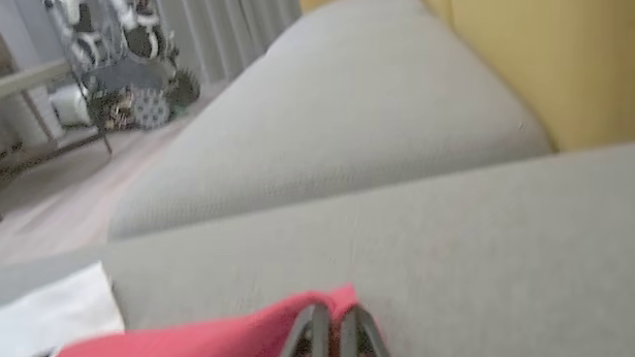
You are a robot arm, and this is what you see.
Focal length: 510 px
* **measured depth of pixel x=7, y=51:** 311 cm.
* **pixel x=379, y=70 camera depth:** 88 cm.
* **pixel x=242, y=18 z distance from camera:** 368 cm.
* **pixel x=42, y=296 range from camera:** 32 cm.
